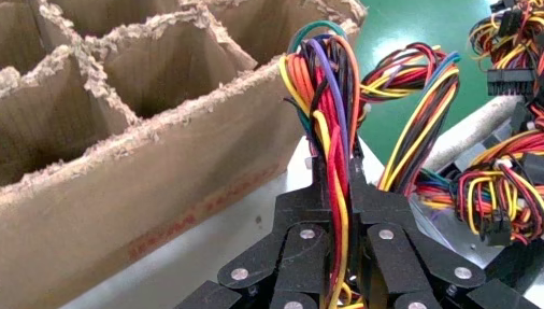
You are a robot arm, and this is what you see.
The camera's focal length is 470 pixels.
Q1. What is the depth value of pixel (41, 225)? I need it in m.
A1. 0.289 m

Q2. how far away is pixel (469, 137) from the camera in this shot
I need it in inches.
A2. 15.6 in

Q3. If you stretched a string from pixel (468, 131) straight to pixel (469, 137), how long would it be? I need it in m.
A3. 0.006 m

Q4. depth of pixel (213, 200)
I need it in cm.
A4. 49.5 cm

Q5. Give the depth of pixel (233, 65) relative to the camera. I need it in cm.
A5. 36.9 cm

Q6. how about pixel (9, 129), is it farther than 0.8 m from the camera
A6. no

